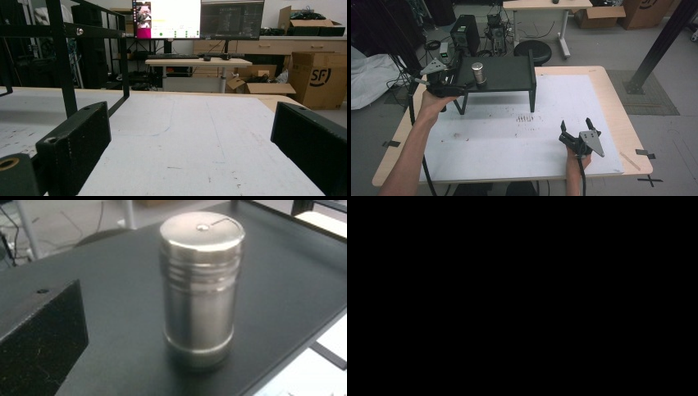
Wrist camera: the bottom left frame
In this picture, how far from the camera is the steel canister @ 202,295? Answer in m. around 0.132 m
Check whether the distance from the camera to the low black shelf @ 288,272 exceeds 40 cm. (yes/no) no
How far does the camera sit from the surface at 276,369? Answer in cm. around 17.1 cm
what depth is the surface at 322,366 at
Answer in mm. around 341 mm
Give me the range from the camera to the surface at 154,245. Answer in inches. around 10.9 in
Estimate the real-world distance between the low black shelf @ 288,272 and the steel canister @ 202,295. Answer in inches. around 5.4 in
